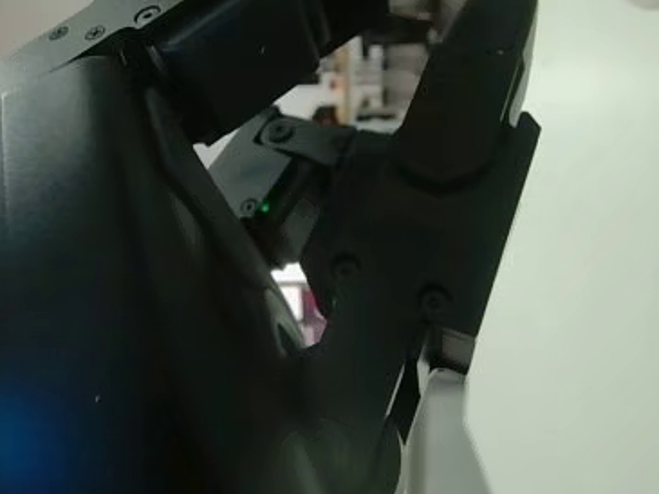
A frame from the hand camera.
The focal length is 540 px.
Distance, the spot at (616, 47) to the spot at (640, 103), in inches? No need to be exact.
2 inches.
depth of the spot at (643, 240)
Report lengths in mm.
353 millimetres.
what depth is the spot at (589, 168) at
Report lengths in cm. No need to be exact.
41 centimetres.
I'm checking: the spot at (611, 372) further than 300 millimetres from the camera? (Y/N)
Y.
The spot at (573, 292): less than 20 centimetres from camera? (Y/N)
N.
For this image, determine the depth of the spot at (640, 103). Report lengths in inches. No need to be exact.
13 inches.
